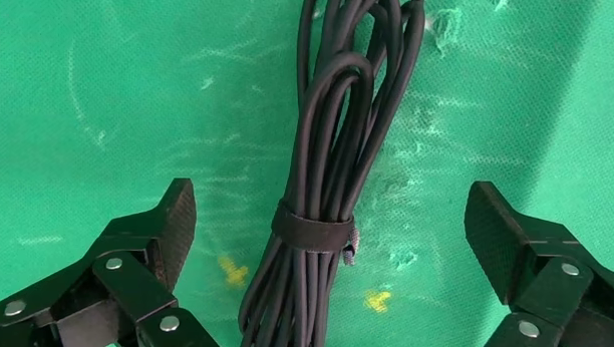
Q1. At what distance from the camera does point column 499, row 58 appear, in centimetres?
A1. I'd estimate 15.9 centimetres.

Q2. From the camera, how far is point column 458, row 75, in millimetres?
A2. Roughly 161 millimetres.

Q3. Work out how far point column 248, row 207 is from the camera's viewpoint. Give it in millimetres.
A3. It's about 177 millimetres away.

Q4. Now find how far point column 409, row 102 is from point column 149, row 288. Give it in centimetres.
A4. roughly 11.3 centimetres

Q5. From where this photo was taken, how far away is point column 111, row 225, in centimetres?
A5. Depth: 12.5 centimetres.

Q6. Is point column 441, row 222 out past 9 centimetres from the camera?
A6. yes

